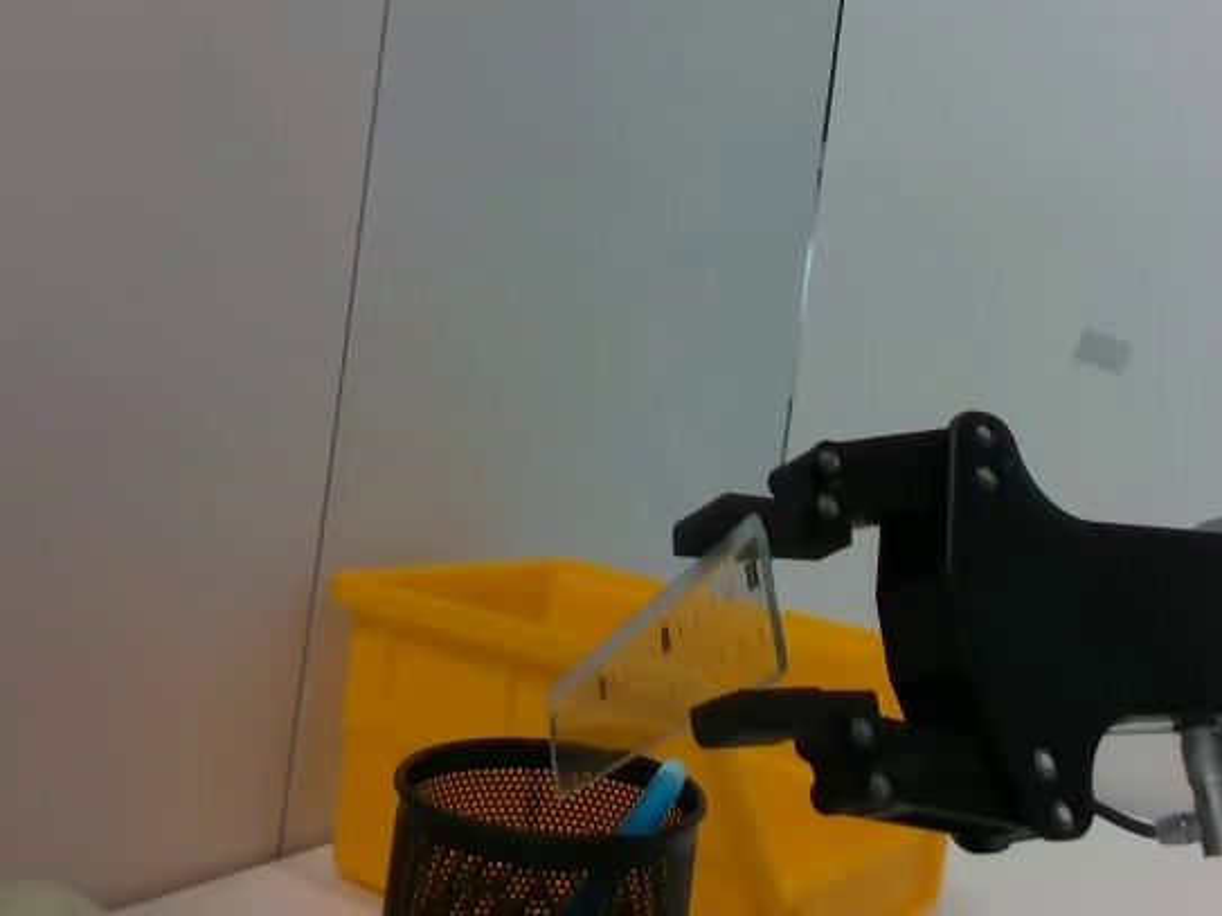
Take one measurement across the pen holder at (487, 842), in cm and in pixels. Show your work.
True size ≈ 7.6 cm
Opposite edges: (394, 827), (696, 827)
Size in the image = 696 - 394 = 302 px
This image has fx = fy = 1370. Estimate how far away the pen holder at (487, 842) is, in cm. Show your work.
Depth = focal length × true size / size in the image = 1370 × 7.6 / 302 = 34.5 cm
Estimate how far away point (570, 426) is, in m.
0.720
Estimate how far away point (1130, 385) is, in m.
0.830
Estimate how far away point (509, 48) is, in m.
0.650
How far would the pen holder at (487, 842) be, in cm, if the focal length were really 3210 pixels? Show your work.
Depth = focal length × true size / size in the image = 3210 × 7.6 / 302 = 80.8 cm
